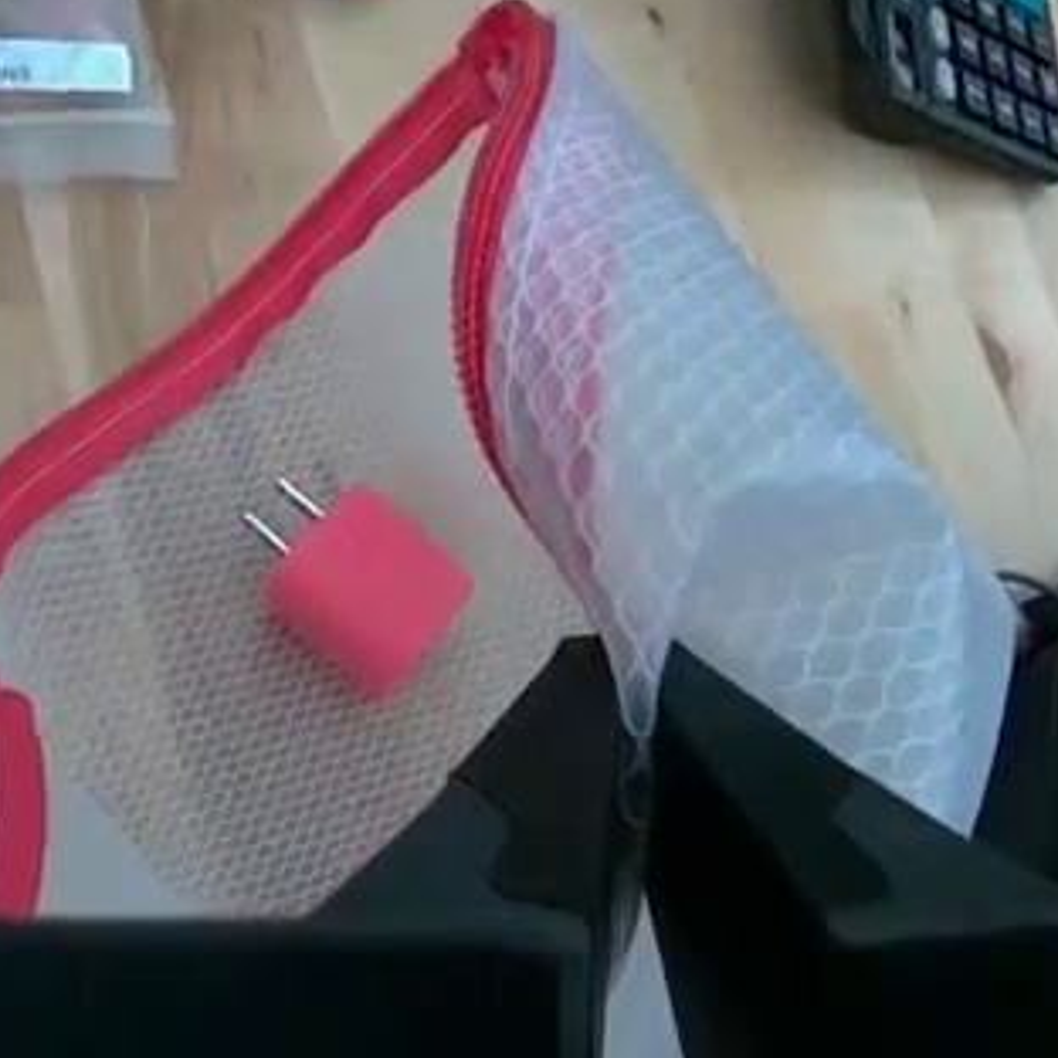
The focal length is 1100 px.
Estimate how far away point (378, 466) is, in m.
0.30
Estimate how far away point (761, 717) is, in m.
0.09
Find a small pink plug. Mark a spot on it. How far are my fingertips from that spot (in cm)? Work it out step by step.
Where the fingertips would meet: pixel (614, 671), depth ≈ 10.9 cm
Small pink plug: pixel (361, 588), depth ≈ 27.9 cm
Forward = object depth - fingertip depth = 27.9 - 10.9 = 17.0 cm
Right of the fingertips ≈ -4.8 cm
Down from the fingertips ≈ 0.8 cm
Straight-line distance = sqrt(forward^2 + right^2 + down^2) = sqrt(17.0^2 + (-4.8)^2 + 0.8^2) = 17.7 cm
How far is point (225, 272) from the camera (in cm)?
29.7
